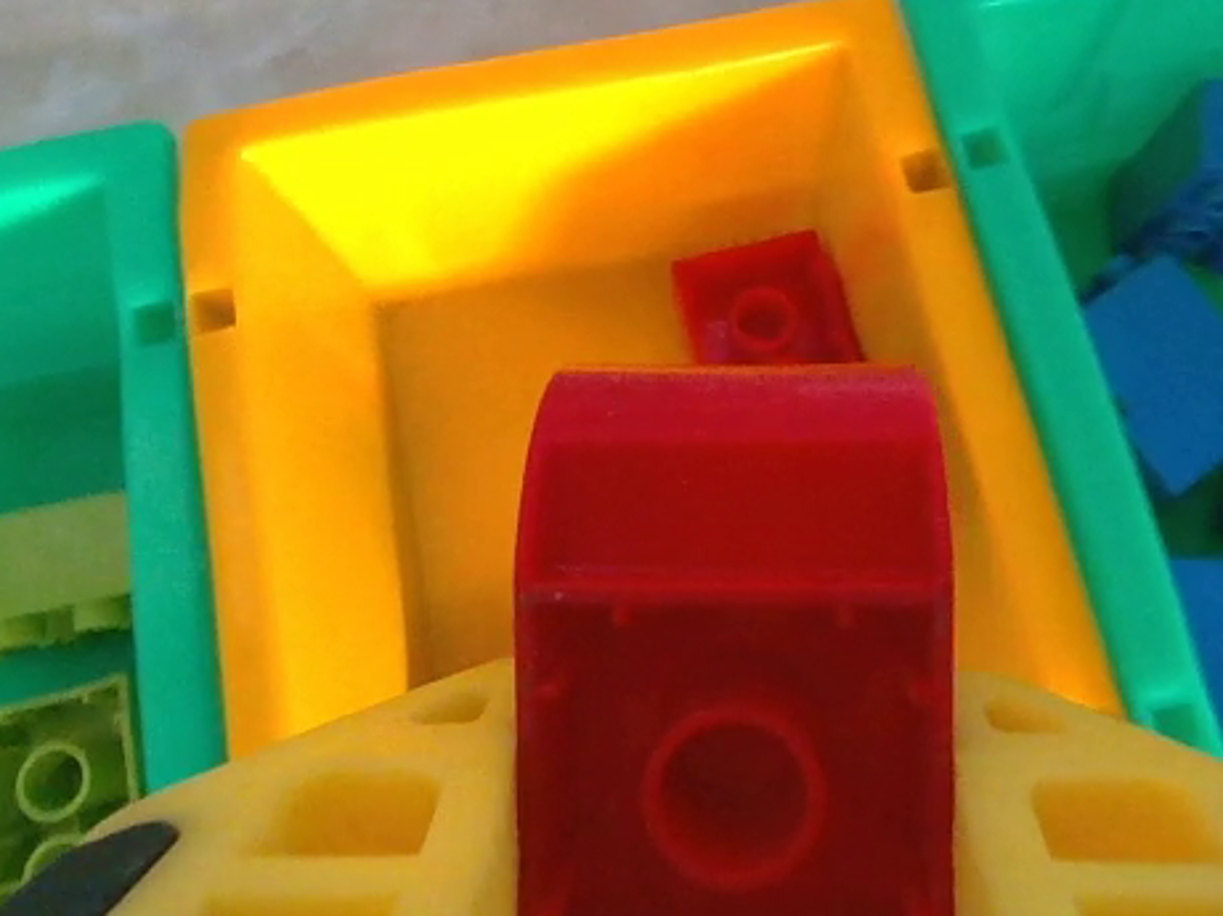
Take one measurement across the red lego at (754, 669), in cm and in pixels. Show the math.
Actual size ≈ 2.8 cm
Opposite edges: (518, 671), (951, 668)
Apparent size = √((951 - 518)² + (671 - 668)²) = 433 px
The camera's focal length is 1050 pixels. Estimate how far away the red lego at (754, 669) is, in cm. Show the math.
Distance from the camera = focal length · actual size / apparent size = 1050 · 2.8 / 433 = 6.8 cm
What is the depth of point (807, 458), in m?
0.070
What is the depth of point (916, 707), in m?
0.067
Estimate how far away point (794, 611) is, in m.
0.066
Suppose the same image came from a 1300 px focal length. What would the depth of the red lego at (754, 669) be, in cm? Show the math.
Distance from the camera = focal length · actual size / apparent size = 1300 · 2.8 / 433 = 8.4 cm
